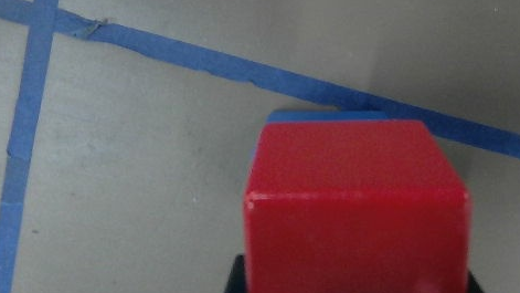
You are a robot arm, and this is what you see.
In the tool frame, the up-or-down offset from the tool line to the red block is 3.6 centimetres up.
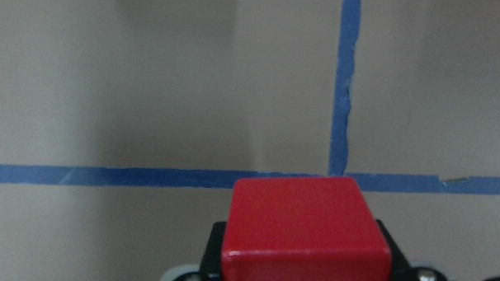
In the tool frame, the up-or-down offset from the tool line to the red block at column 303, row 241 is 2.1 centimetres up.
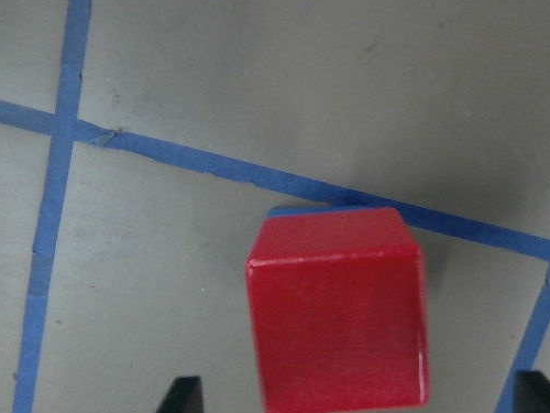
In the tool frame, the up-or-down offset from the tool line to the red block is 3.8 centimetres up.
